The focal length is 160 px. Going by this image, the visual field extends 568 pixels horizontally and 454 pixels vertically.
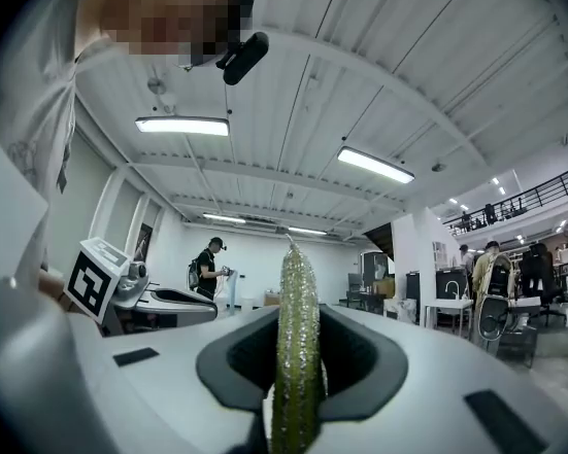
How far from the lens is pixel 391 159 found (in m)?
1.822

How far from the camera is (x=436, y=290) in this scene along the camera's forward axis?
187.0 centimetres

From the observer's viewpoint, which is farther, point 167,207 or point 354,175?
point 167,207

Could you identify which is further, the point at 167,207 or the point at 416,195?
the point at 167,207

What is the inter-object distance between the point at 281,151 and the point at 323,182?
3.050 feet

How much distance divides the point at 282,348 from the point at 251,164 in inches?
104.80

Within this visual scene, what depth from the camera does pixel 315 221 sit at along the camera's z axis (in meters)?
4.210

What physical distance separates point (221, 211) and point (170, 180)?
142.1 cm

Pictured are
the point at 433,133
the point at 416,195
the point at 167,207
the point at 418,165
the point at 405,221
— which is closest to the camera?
the point at 433,133

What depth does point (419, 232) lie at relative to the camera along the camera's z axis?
7.929ft

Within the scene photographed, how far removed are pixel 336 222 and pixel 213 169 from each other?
10.636 feet

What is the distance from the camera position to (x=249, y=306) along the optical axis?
4400 mm

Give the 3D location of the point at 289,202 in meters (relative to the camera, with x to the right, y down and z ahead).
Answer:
(0.114, -0.573, 3.589)

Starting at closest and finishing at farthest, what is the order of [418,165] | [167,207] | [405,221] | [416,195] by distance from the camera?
[418,165], [416,195], [405,221], [167,207]

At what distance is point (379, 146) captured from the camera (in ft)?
5.525

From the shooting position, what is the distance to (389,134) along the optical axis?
1.466 metres

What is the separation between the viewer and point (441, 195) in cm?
192.7

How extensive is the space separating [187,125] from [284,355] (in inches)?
78.05

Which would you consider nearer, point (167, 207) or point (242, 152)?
point (242, 152)

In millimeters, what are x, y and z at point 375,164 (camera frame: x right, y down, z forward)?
(1083, -769, 1609)

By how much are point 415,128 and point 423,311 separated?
2829 millimetres

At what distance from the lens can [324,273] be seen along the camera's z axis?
500.5 cm

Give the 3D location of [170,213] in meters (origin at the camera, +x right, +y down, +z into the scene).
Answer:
(-3.282, -0.391, 4.085)
